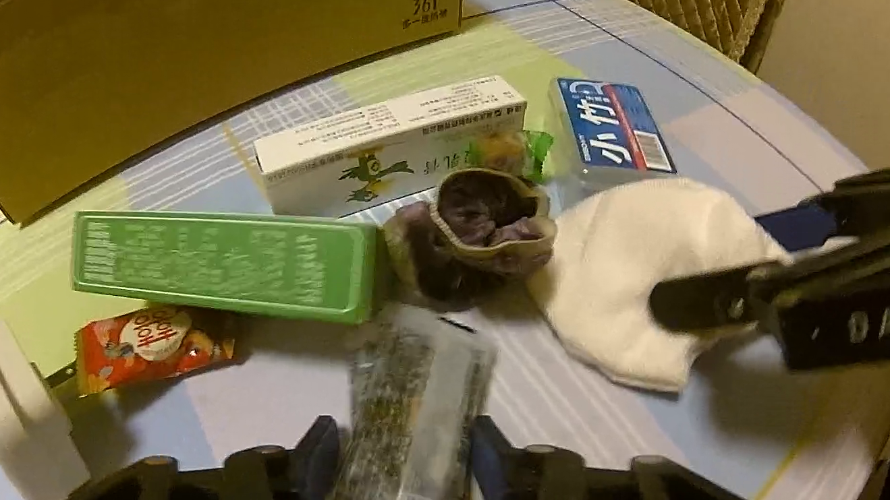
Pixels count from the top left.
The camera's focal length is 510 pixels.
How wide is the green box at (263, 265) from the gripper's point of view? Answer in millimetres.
29
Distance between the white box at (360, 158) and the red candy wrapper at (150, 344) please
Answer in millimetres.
114
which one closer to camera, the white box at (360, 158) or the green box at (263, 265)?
green box
